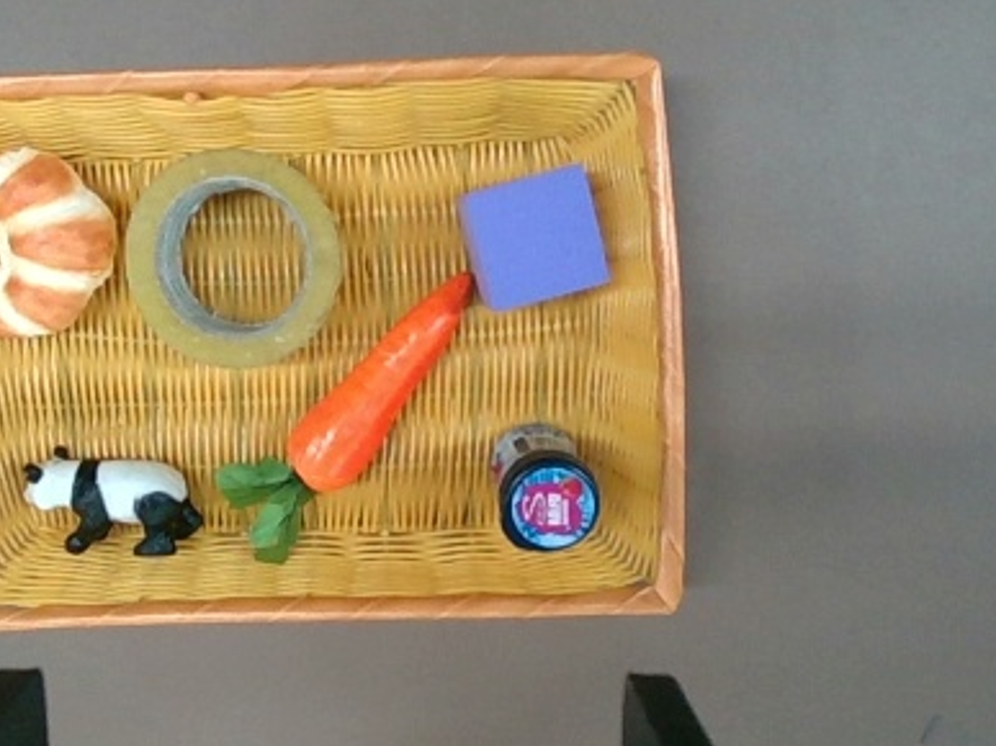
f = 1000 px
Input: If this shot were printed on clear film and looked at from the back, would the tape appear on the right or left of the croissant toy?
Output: Left
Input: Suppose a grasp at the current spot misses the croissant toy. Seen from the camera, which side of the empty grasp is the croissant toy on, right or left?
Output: Left
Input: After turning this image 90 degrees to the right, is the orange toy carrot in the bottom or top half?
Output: Top
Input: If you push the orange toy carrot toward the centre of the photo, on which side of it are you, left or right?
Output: Left
